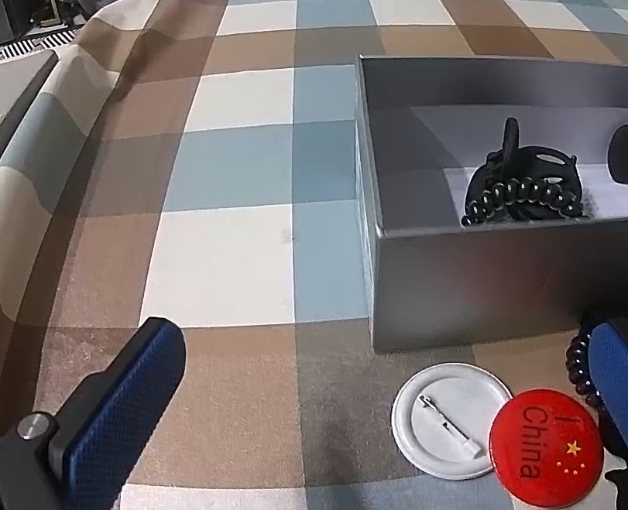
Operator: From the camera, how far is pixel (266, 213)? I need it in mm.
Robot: The depth is 215 millimeters.
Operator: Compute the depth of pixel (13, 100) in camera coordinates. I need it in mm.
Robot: Somewhere near 217 millimeters.
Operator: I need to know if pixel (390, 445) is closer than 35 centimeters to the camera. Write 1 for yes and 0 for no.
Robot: 1
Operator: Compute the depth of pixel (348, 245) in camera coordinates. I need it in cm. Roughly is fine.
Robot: Looks like 20 centimeters.
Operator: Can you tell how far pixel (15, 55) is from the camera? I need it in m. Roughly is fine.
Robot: About 1.38 meters from the camera.
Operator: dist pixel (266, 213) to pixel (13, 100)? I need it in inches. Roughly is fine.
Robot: Estimated: 6 inches.
